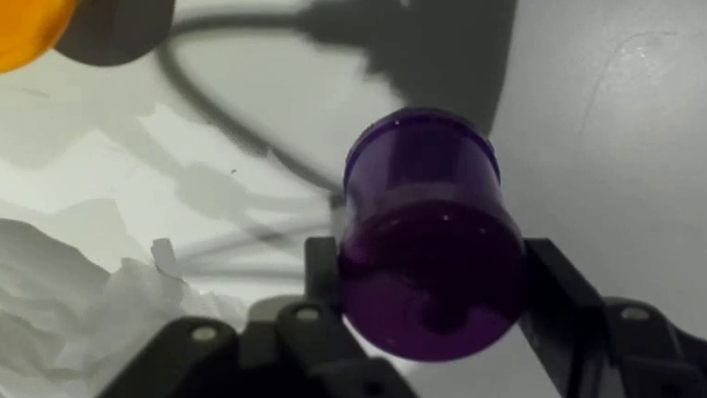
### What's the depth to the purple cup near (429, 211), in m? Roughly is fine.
0.14

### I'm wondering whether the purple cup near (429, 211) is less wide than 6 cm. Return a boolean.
true

